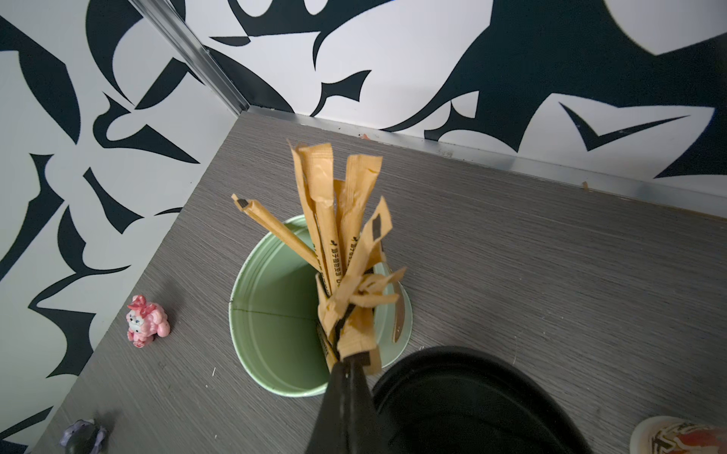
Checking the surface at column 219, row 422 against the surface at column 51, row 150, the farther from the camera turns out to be the surface at column 51, row 150.
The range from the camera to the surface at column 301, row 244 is 17.0 centimetres.
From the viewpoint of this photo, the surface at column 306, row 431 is 27.3 centimetres away.
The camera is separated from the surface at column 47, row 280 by 40.7 centimetres.
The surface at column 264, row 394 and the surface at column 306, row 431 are 6.5 centimetres apart.
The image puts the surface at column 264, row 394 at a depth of 30.3 centimetres.
